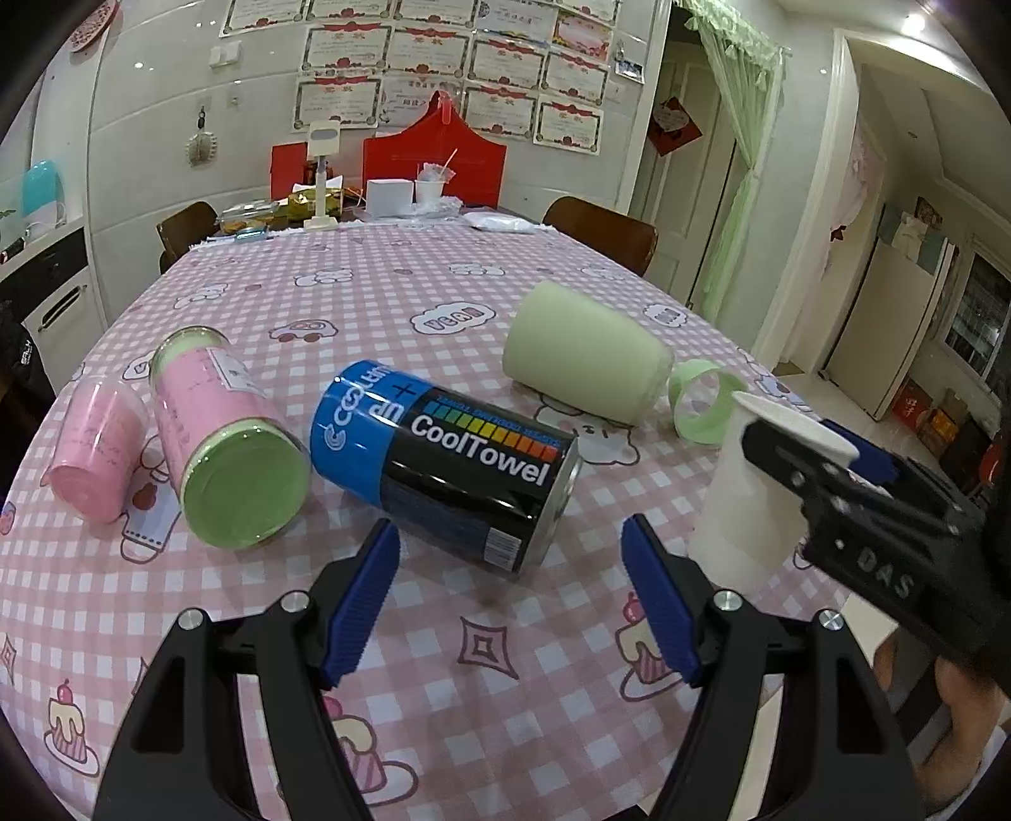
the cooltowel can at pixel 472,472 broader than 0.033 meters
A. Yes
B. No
A

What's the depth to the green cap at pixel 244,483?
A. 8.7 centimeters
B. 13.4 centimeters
B

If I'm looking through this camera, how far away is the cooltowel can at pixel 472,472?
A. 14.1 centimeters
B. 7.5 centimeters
A

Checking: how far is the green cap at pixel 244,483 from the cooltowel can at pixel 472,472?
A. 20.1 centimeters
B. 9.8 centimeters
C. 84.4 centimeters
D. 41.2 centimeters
B

